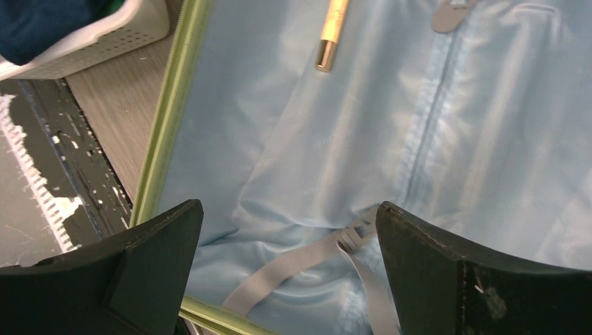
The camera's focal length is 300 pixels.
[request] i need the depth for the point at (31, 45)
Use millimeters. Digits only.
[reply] 280
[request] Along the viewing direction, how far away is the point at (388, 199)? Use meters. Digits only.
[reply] 0.311
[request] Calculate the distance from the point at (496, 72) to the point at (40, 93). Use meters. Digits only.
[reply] 0.571
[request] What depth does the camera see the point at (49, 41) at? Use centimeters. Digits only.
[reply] 28.3
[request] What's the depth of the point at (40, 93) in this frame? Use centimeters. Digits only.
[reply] 42.4
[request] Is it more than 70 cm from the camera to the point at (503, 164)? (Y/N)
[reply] N.
